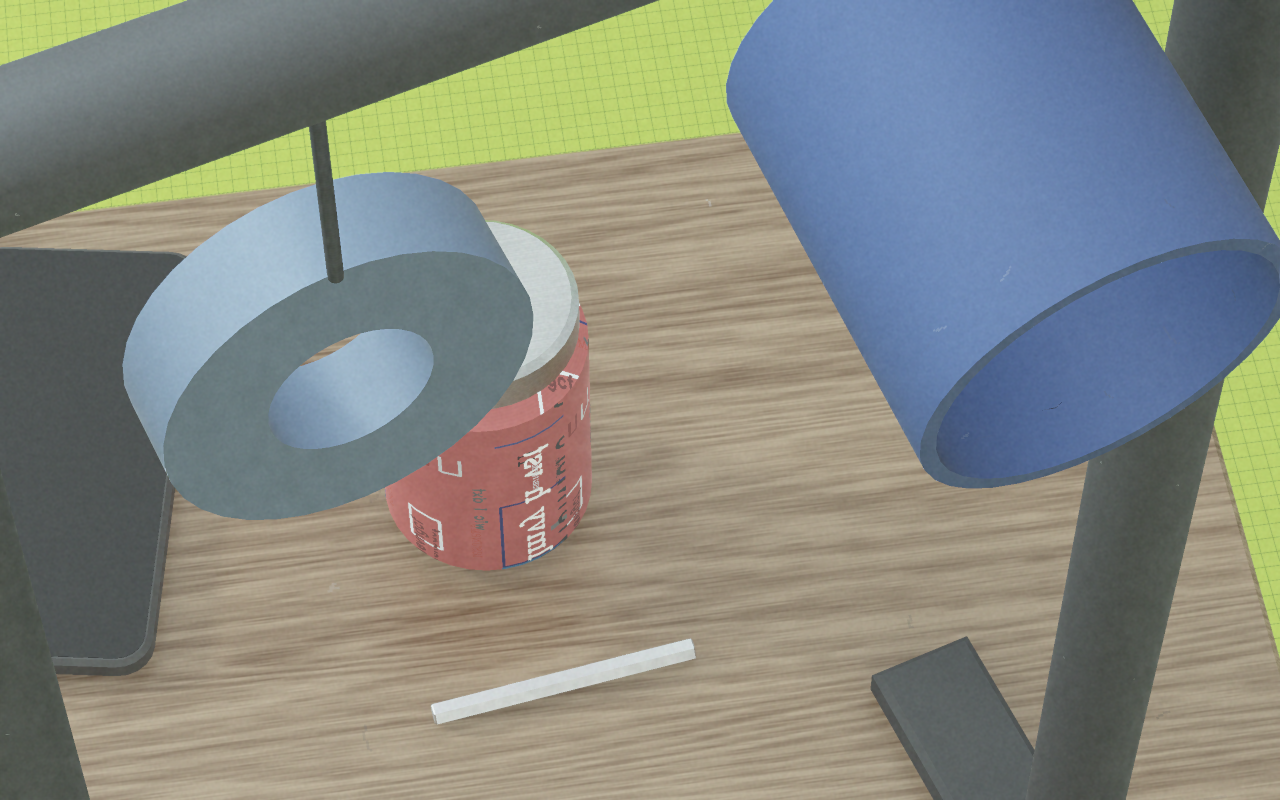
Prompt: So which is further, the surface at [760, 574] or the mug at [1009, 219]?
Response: That would be the surface at [760, 574].

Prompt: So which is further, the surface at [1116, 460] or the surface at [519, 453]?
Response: That would be the surface at [519, 453].

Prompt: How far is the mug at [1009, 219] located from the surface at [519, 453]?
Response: It comes to 42.8 cm.

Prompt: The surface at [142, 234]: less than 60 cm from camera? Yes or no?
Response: No.

